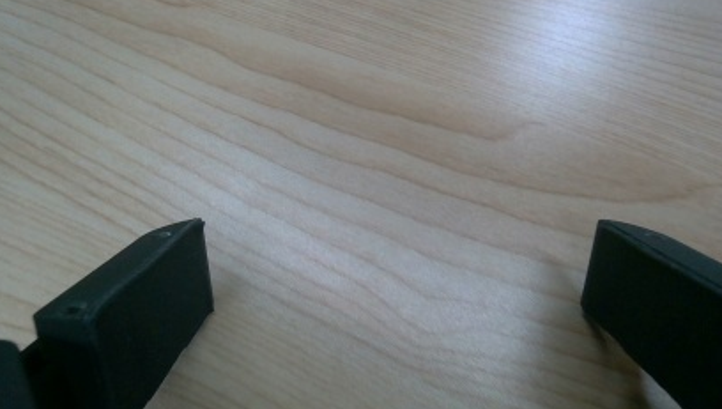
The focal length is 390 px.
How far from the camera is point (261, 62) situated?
0.134 meters

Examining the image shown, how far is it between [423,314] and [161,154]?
89mm

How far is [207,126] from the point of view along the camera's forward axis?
0.398 feet

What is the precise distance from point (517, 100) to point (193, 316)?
0.113 meters

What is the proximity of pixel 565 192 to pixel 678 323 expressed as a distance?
52 mm

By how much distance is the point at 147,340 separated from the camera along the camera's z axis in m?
0.063

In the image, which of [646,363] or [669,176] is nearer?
[646,363]

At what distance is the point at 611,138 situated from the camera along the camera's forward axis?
11.8 centimetres

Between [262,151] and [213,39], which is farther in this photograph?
[213,39]

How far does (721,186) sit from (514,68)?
70 mm

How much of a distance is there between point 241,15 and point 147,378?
0.428 feet

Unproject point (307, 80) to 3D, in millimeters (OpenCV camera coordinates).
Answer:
(-18, -42, 130)

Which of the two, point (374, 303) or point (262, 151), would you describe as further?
point (262, 151)

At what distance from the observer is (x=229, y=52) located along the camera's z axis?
13.7 cm

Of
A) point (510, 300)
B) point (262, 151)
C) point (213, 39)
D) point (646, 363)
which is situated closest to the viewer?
point (646, 363)

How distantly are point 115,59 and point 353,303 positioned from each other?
0.120 metres

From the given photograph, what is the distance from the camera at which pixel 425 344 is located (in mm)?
91

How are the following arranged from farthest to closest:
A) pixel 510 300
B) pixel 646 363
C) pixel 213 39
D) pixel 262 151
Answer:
pixel 213 39 > pixel 262 151 > pixel 510 300 > pixel 646 363

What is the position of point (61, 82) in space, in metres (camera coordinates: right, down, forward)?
(-0.102, -0.042, 0.131)

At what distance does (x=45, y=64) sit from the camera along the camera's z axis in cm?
13.5

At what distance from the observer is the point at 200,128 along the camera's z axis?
121 mm

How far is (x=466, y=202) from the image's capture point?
0.108 m

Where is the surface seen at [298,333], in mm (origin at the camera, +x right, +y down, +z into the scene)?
(-15, 31, 92)
